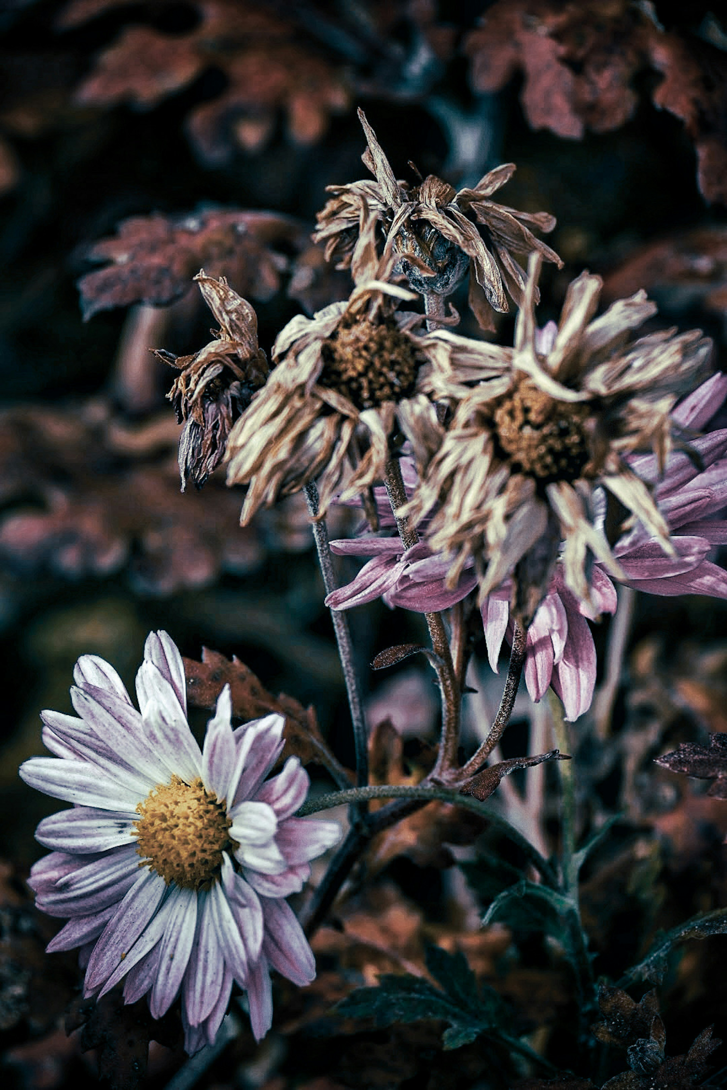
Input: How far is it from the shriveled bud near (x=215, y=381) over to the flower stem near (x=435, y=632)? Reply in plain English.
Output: Approximately 4.9 centimetres.
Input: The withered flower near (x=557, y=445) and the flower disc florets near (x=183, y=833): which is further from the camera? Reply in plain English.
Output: The flower disc florets, it's more distant.
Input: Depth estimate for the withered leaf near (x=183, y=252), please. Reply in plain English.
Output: Depth: 29.0 centimetres.
